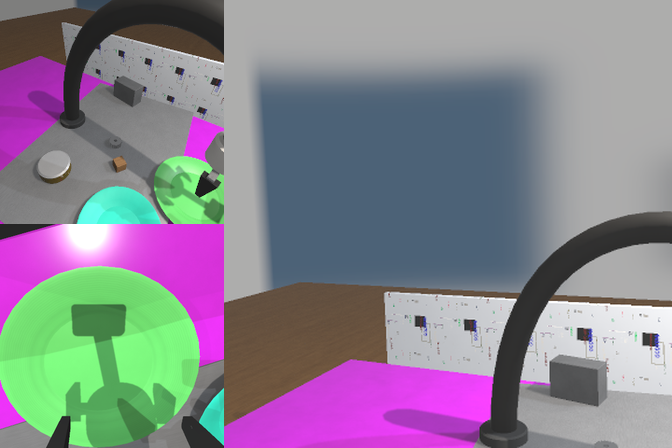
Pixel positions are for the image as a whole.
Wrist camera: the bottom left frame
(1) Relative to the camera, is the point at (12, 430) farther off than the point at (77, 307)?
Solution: yep
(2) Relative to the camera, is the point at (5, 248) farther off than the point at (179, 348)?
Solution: nope
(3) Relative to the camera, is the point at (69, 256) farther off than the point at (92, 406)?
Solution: nope
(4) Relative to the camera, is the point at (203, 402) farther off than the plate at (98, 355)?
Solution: yep
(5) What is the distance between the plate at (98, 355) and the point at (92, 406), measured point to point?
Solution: It comes to 66 mm.
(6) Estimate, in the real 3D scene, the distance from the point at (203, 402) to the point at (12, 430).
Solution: Best guess: 241 mm.
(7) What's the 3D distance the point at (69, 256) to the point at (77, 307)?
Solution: My estimate is 48 mm.
